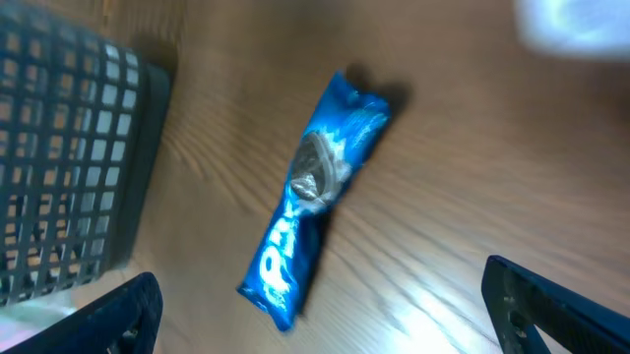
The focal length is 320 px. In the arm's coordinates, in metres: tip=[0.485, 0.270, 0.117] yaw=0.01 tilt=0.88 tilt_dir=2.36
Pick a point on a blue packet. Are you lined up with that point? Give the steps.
Blue packet: at (350, 116)
Going straight down, the gripper lands at: (447, 260)
Offset right in the image ≈ -0.044 m
Offset up in the image ≈ 0.089 m
Image right, in the arm's axes = (cos(yaw), sin(yaw)) = (cos(0.01), sin(0.01)) = (1.000, 0.010)
Image up, in the arm's axes = (-sin(yaw), cos(yaw)) = (-0.010, 1.000)
Move = offset right × image right + offset up × image up = -0.044 × (1.000, 0.010) + 0.089 × (-0.010, 1.000) = (-0.045, 0.089) m
Target = tip + move = (0.485, 0.270) + (-0.045, 0.089) = (0.440, 0.359) m
Distance to move = √((-0.045)² + 0.089²) = 0.100 m
Lined up (within 0.02 m)? 0.100 ≥ 0.02, so no
